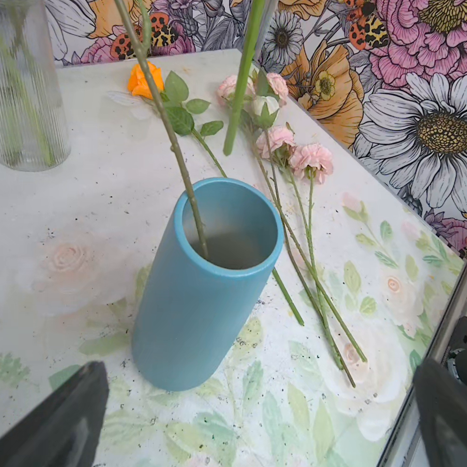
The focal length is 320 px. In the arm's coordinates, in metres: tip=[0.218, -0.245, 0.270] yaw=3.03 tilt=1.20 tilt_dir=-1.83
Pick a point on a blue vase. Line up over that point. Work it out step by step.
Blue vase: pixel (200, 297)
Where the gripper would land: (158, 454)
Gap right in the picture: about -0.011 m (measured in the arm's xy plane; from this camera angle, the point appears right of the landing spot)
Gap up in the picture: about 0.058 m
Picture right, in the arm's axes = (cos(yaw), sin(yaw)) = (cos(3.03), sin(3.03)) = (-0.994, 0.111)
Picture up, in the arm's axes = (-sin(yaw), cos(yaw)) = (-0.111, -0.994)
Move = gap right * picture right + gap up * picture up = -0.011 * (-0.994, 0.111) + 0.058 * (-0.111, -0.994) = (0.004, -0.059) m
Goal = tip + move = (0.218, -0.245) + (0.004, -0.059) = (0.222, -0.304) m
Distance to move = sqrt(0.004^2 + (-0.059)^2) = 0.059 m
Lined up already (within 0.02 m)? 0.059 >= 0.02, so no
